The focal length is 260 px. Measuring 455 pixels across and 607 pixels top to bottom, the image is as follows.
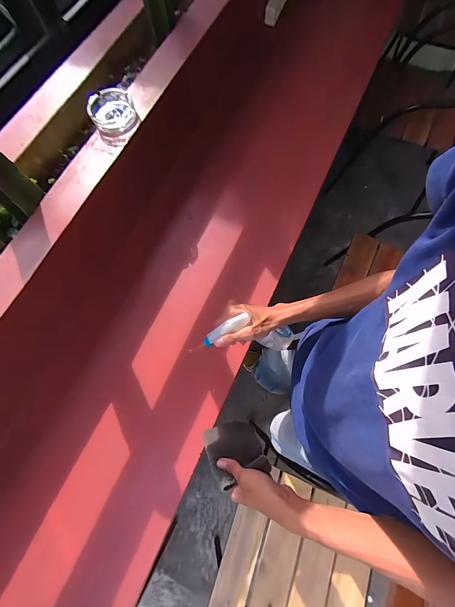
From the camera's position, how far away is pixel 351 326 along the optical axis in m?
0.348

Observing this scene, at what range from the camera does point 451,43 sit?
1.270m

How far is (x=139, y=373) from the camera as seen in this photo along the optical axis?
667 millimetres

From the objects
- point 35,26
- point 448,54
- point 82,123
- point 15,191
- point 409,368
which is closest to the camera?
point 409,368

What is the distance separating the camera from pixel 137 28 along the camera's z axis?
2.317 ft

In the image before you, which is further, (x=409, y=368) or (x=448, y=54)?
(x=448, y=54)

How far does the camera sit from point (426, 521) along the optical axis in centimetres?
18.9

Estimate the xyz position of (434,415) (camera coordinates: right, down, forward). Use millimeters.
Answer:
(139, 75, 173)

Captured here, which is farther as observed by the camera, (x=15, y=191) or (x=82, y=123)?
(x=82, y=123)

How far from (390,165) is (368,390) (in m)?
1.613

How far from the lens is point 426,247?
0.218 meters

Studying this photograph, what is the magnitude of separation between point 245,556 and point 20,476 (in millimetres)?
833

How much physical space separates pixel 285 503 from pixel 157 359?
460 millimetres

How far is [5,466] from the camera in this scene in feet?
2.980

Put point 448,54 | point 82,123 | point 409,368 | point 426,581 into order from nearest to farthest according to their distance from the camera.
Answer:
point 409,368
point 426,581
point 82,123
point 448,54

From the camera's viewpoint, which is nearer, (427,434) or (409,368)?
(427,434)

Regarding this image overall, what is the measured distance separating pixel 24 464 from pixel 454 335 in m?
1.326

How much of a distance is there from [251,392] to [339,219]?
1.124 meters

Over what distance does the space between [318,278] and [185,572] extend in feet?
4.887

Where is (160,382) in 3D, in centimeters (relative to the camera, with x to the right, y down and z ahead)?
(-17.7, 20.8, 67.9)

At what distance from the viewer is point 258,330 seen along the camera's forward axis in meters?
0.426

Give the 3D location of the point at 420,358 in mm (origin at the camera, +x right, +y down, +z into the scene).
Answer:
(143, 41, 189)

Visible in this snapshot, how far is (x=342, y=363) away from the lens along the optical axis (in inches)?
12.34
